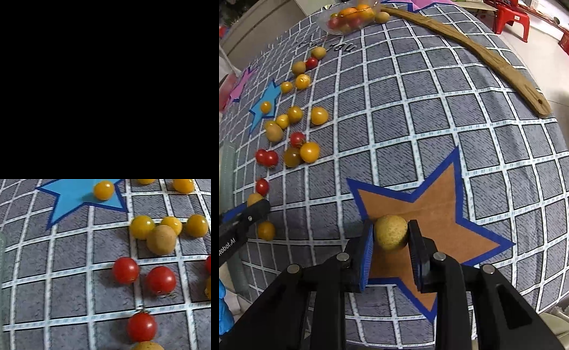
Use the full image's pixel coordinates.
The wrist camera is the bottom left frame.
Now determine: the point at [94, 214] or the red tomato near [141, 326], which is farther from the camera?
(A) the red tomato near [141, 326]
(B) the point at [94, 214]
=> (B)
Depth of the point at [164, 330] from the viewer?
(A) 21.0 cm
(B) 12.9 cm
=> (B)
Does the camera see the point at [184, 314] at a greater distance than the blue star near [84, 191]?
(A) No
(B) Yes
=> (A)
